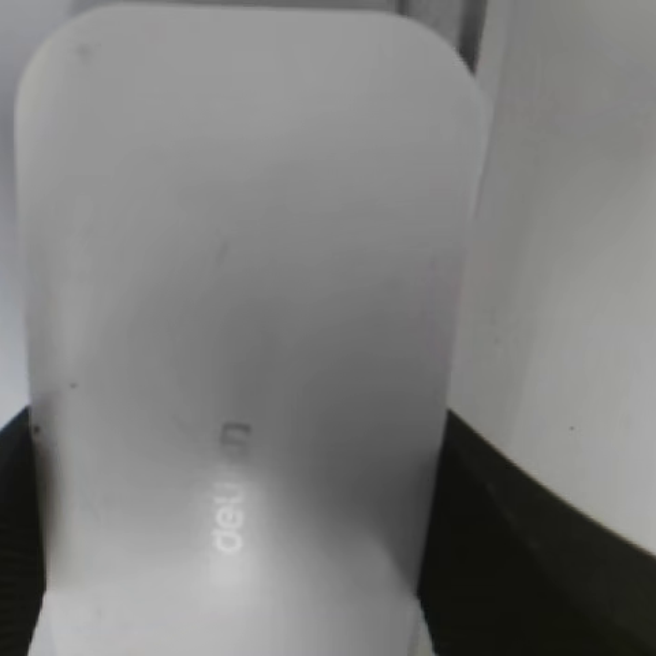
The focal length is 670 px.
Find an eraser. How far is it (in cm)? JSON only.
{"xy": [246, 272], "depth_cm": 9.0}
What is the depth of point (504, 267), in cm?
14.2
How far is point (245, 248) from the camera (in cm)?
8.9
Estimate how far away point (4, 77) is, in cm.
11.9
